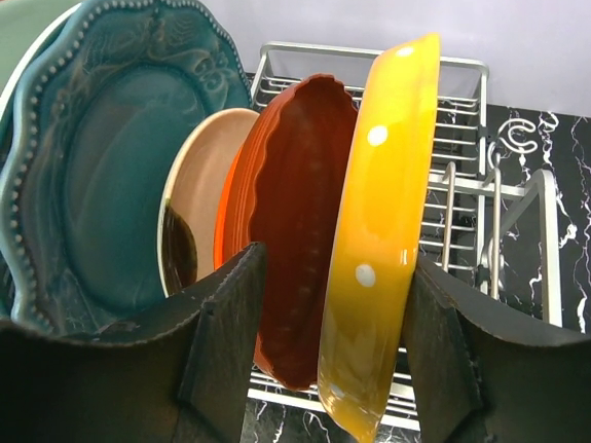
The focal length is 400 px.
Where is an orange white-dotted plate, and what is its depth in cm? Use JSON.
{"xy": [380, 217], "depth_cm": 12.0}
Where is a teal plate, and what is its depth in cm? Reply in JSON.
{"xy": [142, 63], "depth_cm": 18.7}
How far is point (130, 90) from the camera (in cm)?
18.6
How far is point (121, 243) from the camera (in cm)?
19.1
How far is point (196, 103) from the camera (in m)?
0.240
